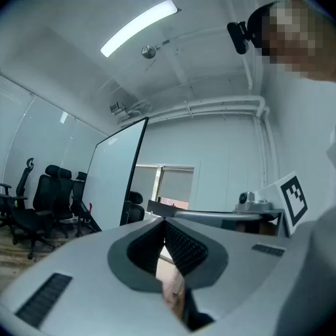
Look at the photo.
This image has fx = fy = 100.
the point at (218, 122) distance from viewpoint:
1.74 metres.
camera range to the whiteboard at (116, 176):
0.64 metres.
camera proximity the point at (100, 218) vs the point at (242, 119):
The point at (100, 218).
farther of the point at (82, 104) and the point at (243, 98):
The point at (82, 104).
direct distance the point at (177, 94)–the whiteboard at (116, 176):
2.59 metres.
